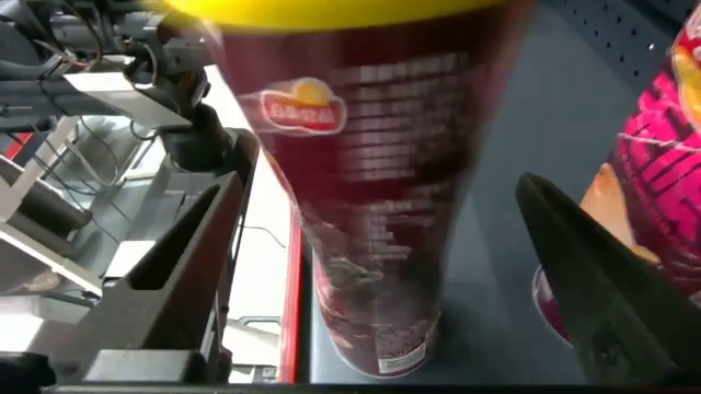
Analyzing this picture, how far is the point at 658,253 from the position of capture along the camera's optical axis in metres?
0.12

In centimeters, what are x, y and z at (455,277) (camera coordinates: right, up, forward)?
(6.6, -5.0, 22.5)

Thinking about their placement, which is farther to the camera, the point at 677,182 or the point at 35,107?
the point at 35,107

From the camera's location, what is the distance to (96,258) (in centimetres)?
154.0

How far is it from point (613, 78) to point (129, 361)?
15.99 inches

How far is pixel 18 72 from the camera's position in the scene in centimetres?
41.3

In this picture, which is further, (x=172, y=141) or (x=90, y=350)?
(x=172, y=141)

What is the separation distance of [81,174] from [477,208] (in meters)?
2.04

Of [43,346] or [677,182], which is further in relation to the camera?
[43,346]

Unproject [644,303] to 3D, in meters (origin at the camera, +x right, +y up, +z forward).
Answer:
(0.061, -0.022, 0.074)

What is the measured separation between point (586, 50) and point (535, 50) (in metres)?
0.05

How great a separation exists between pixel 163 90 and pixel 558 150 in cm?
39.9

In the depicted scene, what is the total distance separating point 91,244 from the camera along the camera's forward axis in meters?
1.60

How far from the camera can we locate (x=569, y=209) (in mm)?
99

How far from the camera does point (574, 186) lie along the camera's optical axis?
0.26 metres

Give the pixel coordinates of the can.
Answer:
[382,219]

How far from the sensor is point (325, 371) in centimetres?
20.8

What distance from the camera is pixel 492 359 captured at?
0.636 feet
